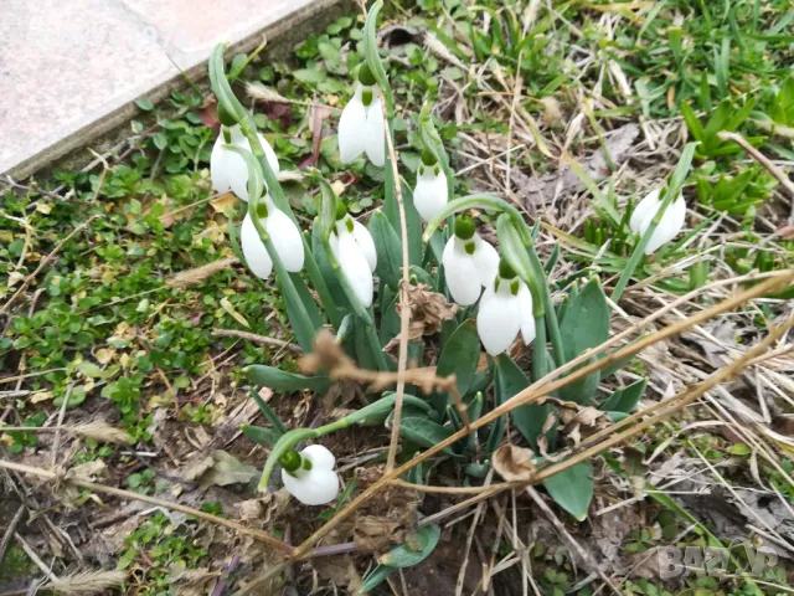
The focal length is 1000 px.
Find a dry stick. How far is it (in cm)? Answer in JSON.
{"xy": [623, 436], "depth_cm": 27.2}
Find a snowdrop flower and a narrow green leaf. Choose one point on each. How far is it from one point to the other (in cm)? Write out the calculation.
Snowdrop flower: pixel (354, 253), depth ≈ 29.9 cm
Narrow green leaf: pixel (584, 335), depth ≈ 32.8 cm
Offset in the image plane ≈ 7.9 cm
Depth offset = 32.8 − 29.9 = 2.9 cm
Distance = √(offset in the image plane² + depth offset²) = √(7.9² + 2.9²) = 8.4 cm
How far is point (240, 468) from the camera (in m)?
0.362
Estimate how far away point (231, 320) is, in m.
0.411
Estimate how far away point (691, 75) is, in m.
0.491
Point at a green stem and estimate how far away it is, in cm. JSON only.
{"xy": [656, 219], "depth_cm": 31.3}
